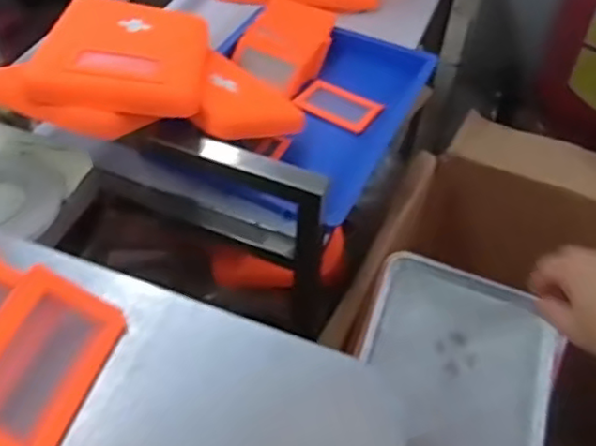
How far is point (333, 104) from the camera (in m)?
0.844
